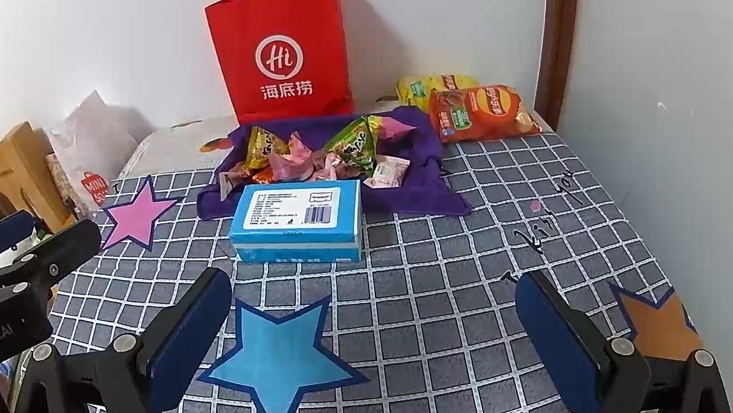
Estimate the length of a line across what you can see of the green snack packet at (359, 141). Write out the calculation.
Actual span ~ 6.3 cm
Endpoints: (346, 163), (369, 126)
Apparent span = sqrt((369 - 346)**2 + (163 - 126)**2) = 44 px
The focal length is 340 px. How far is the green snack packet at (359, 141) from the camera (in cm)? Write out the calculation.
Distance = focal length * actual span / apparent span = 340 * 6.3 / 44 = 48.7 cm
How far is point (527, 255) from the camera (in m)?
0.376
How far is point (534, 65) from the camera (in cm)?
72.6
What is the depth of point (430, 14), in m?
0.637
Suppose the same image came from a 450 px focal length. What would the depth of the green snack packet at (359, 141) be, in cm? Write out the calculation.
Distance = focal length * actual span / apparent span = 450 * 6.3 / 44 = 64.4 cm
